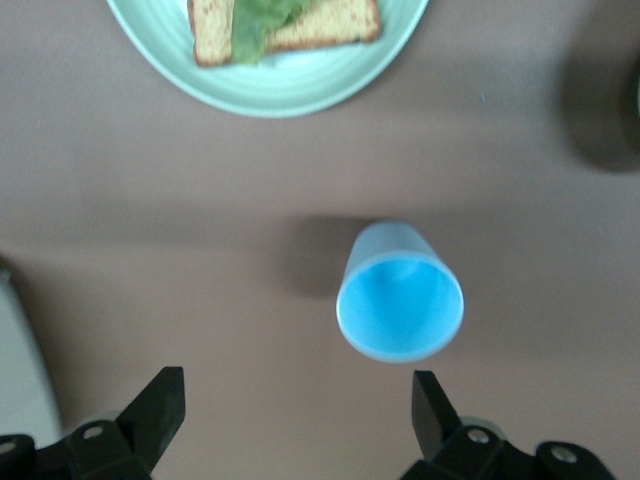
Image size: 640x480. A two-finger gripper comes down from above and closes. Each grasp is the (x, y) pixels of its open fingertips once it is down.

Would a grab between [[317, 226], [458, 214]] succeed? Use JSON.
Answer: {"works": false, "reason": "slips"}

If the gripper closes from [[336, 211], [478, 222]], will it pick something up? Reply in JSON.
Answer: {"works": false, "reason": "slips"}

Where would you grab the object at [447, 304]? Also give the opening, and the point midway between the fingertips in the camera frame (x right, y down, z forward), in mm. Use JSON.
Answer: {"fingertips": [[330, 300], [460, 270]], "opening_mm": 90, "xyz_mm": [48, 28, 264]}

